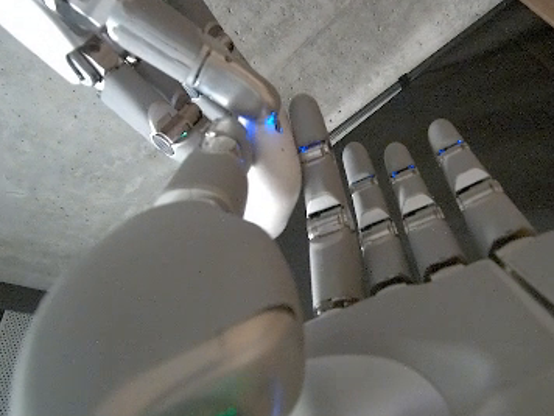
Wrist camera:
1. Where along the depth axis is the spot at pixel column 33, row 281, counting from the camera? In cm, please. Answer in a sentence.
I'd say 130.1 cm.
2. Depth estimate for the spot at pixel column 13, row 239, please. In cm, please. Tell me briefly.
Looks like 114.7 cm.
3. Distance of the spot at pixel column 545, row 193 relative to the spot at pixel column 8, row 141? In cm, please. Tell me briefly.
Just about 109.1 cm.
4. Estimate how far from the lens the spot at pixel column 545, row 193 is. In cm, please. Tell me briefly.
Roughly 45.4 cm from the viewpoint.
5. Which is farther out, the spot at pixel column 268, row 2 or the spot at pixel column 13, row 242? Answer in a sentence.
It would be the spot at pixel column 13, row 242.
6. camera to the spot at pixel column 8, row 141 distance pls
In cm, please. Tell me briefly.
Depth: 91.9 cm.
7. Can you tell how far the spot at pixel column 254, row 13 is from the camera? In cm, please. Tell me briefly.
Close to 74.3 cm.
